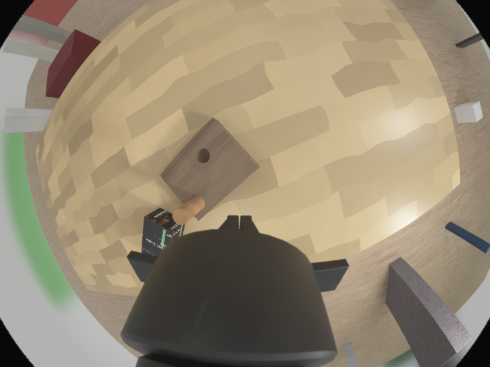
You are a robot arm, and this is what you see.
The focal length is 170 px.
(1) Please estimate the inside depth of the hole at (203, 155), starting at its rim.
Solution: 0.01 meters
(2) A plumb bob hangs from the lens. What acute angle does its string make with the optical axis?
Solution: 13°
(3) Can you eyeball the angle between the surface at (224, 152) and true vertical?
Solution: 90°
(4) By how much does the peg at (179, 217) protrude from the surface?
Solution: 0.05 meters
